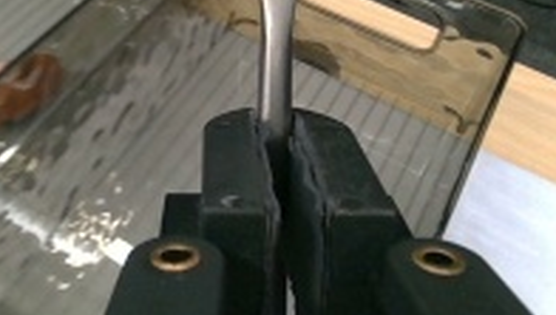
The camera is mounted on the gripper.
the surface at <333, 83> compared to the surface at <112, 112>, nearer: The surface at <112, 112>.
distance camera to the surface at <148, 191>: 12.1 inches.
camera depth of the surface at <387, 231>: 3.1 inches.
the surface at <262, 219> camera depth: 3.1 inches.
